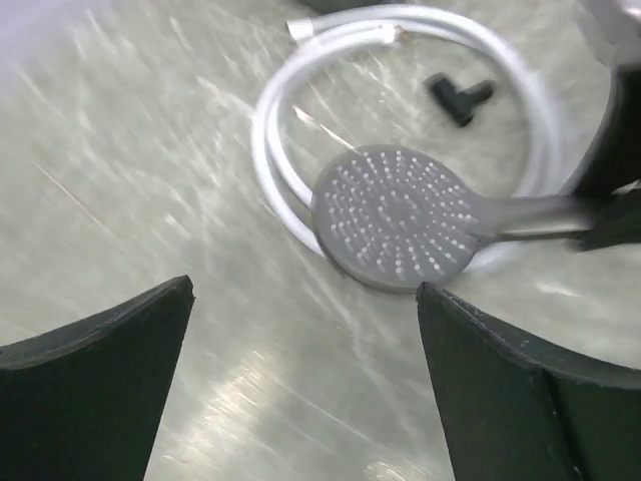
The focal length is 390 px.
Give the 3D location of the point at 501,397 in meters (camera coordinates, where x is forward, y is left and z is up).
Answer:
(0.080, -0.038, -0.032)

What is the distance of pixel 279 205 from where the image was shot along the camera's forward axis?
1.285 feet

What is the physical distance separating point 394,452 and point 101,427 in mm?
281

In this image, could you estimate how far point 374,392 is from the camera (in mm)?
331

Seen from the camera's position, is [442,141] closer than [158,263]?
No

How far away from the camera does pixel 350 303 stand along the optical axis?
359 mm

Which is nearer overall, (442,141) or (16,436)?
(16,436)

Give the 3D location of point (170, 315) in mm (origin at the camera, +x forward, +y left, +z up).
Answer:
(129, 49, -24)

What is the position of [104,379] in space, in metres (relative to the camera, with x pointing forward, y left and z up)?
(0.091, 0.050, -0.032)

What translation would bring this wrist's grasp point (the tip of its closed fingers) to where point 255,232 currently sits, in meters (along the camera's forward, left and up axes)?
(0.235, 0.056, 0.028)

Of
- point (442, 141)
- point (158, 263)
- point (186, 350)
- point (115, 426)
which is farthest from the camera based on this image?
point (442, 141)

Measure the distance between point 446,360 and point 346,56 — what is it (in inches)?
17.08

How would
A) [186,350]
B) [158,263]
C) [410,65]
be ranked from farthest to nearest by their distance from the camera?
1. [410,65]
2. [158,263]
3. [186,350]

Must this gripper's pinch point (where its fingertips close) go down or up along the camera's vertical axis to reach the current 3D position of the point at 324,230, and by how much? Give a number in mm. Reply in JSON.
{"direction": "up", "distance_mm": 26}

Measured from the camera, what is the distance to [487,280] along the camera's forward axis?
0.365 m

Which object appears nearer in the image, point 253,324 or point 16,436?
point 16,436

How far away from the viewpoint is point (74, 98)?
44.6cm

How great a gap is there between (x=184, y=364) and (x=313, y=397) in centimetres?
11.6

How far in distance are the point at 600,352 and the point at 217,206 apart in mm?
377

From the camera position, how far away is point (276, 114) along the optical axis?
1.426 ft

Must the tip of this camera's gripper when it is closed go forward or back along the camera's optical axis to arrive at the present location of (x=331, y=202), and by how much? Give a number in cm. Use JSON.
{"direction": "forward", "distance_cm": 12.6}

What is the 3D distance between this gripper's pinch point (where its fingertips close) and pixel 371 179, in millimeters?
150

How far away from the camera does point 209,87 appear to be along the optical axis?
0.449 meters

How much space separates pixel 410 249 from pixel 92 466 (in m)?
0.204

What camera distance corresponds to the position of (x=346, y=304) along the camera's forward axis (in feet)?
1.176

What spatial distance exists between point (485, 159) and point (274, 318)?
10.68 inches

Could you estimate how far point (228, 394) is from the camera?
0.331 m
